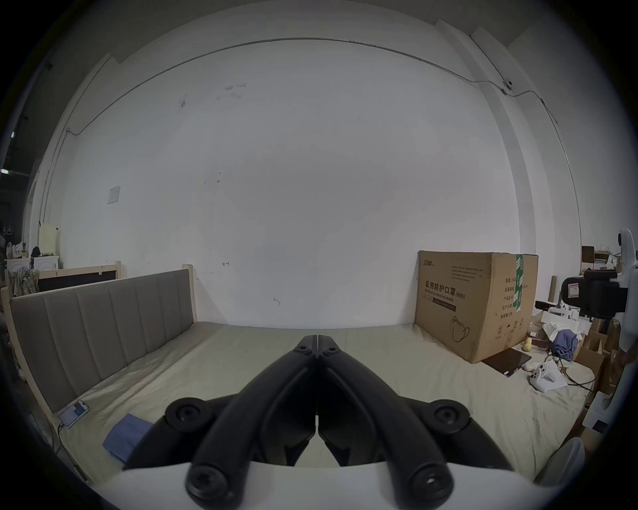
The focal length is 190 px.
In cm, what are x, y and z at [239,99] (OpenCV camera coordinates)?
(-63.7, -124.5, 106.9)

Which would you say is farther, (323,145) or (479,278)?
(323,145)

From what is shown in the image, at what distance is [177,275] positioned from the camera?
915mm

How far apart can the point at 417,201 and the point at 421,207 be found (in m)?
0.052

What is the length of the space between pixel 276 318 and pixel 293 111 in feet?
4.721

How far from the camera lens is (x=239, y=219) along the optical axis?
1104 mm

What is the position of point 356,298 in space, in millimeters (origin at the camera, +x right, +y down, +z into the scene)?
(234, 271, 1149)

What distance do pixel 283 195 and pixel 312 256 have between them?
414 mm

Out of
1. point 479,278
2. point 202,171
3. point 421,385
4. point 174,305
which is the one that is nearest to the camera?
point 421,385

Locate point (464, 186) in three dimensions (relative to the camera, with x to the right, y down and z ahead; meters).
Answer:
(1.161, -0.554, 1.156)

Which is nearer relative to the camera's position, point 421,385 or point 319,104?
point 421,385

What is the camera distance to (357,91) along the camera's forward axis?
1108mm

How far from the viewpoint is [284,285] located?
3.697 feet

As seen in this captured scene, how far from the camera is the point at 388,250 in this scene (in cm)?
115.3

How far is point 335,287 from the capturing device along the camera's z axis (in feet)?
3.743

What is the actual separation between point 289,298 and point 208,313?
1.922 ft

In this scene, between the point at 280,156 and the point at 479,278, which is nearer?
the point at 479,278

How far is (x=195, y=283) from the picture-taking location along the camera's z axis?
1094 mm

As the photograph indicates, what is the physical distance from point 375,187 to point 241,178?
0.870m

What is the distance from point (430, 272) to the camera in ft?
3.391

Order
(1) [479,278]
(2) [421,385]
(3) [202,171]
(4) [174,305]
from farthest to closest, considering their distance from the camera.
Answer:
(3) [202,171] > (4) [174,305] > (1) [479,278] > (2) [421,385]

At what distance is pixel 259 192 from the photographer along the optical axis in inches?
43.52

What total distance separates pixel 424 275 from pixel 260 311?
1.075 m
